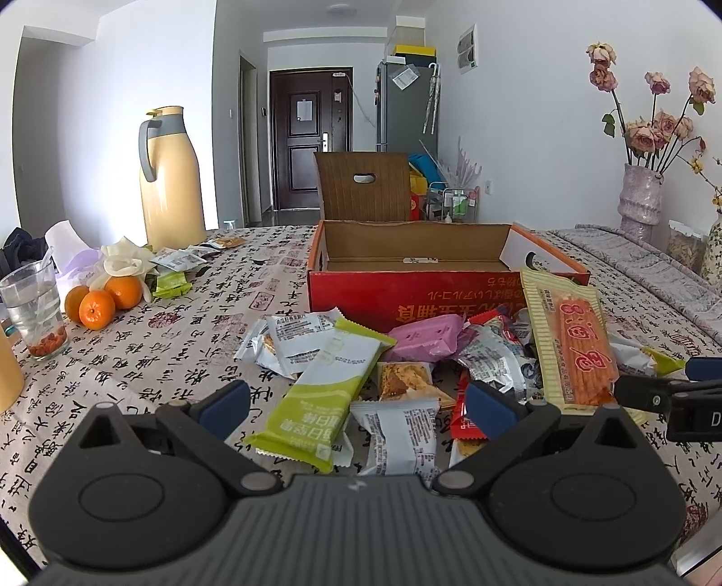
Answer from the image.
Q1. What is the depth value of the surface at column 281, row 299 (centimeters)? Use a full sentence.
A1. In camera coordinates, the surface at column 281, row 299 has a depth of 42.0 cm.

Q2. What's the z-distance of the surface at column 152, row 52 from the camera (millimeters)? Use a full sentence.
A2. Seen from the camera, the surface at column 152, row 52 lies at a depth of 1878 mm.

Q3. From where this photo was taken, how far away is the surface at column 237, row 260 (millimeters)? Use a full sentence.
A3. From the viewpoint of this photo, the surface at column 237, row 260 is 562 mm away.

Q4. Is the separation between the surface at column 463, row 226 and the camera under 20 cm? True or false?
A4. False

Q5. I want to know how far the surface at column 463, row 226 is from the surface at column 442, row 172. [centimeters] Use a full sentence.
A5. The surface at column 463, row 226 and the surface at column 442, row 172 sit about 231.0 cm from each other.

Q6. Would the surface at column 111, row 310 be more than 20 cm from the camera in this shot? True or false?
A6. True

